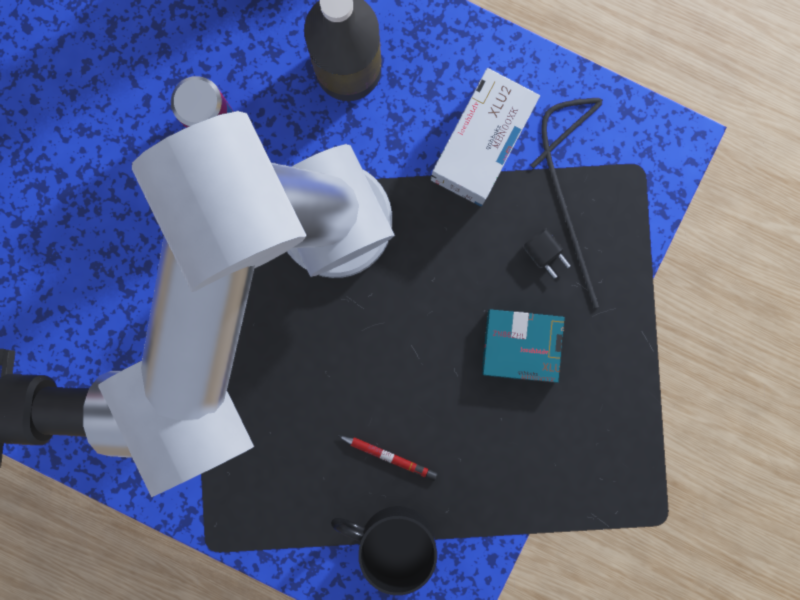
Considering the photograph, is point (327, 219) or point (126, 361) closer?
point (327, 219)

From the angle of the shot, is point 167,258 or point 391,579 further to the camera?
point 391,579

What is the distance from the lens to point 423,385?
1.563m

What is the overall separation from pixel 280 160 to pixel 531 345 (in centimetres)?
35.2

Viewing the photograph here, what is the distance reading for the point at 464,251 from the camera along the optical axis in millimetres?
1569

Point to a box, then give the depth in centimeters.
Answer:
(523, 345), 153.7 centimeters

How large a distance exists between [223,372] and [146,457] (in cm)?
9.9

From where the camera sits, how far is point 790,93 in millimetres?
2376

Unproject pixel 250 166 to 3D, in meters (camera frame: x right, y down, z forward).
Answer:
(-0.111, -0.099, 1.030)

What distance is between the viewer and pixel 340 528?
1.481 meters

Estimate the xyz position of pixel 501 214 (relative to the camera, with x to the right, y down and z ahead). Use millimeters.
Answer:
(115, -97, 1570)

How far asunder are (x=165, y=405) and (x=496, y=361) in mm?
499

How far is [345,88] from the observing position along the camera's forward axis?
149.7 centimetres

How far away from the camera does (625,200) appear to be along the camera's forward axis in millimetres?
1571

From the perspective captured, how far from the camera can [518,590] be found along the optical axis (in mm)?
2345

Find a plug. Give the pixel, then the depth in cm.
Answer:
[545,250], 154.3 cm

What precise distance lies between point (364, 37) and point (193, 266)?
42.7 centimetres

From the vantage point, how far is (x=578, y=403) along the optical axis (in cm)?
156.2

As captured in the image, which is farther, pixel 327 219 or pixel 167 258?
pixel 327 219
